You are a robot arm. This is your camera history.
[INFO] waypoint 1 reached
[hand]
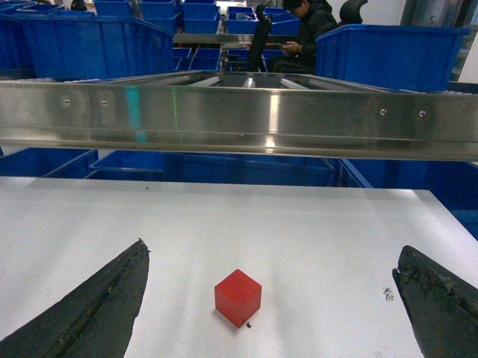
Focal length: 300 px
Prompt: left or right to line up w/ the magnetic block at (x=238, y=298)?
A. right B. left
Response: B

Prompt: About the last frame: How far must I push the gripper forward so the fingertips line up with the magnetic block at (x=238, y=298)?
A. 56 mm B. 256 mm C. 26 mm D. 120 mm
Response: D

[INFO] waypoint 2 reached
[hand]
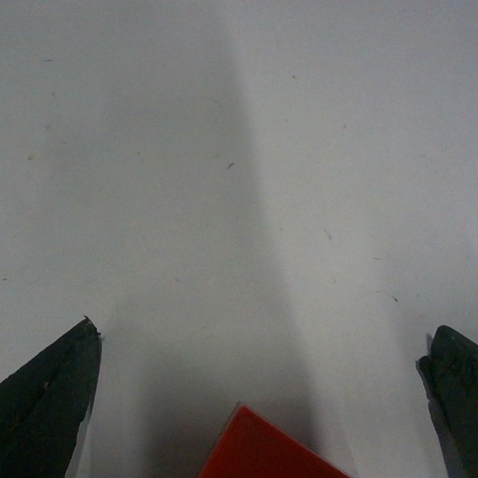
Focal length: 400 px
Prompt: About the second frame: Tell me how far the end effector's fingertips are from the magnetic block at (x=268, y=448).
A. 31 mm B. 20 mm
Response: A

